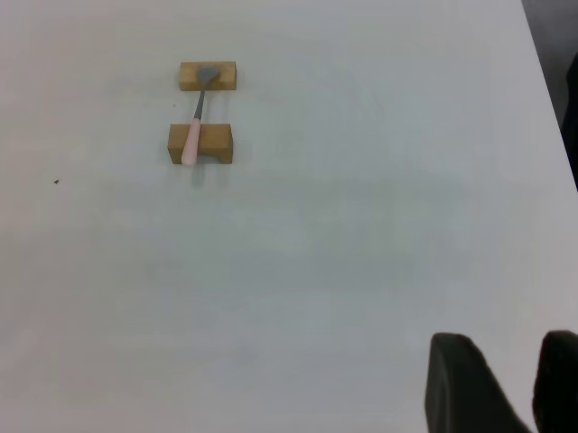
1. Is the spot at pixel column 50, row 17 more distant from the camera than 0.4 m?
Yes.
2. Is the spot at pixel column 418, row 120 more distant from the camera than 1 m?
No.
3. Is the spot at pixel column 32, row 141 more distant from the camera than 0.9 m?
No.
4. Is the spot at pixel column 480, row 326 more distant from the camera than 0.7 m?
No.
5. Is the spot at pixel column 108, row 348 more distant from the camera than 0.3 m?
Yes.
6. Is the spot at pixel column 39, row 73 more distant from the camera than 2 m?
No.
